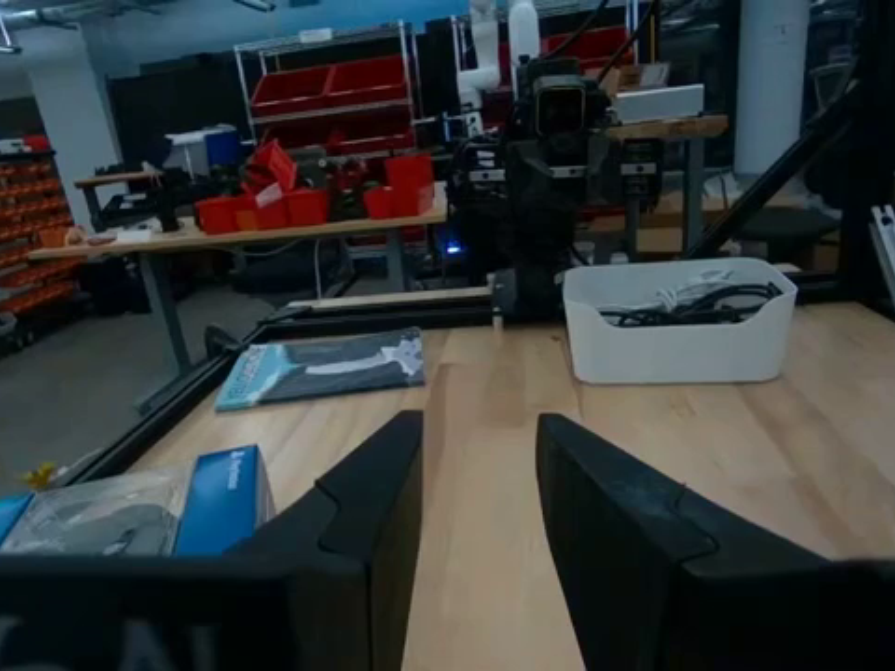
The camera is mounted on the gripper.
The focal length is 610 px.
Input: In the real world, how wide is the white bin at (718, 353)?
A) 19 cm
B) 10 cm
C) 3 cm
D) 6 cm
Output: A)
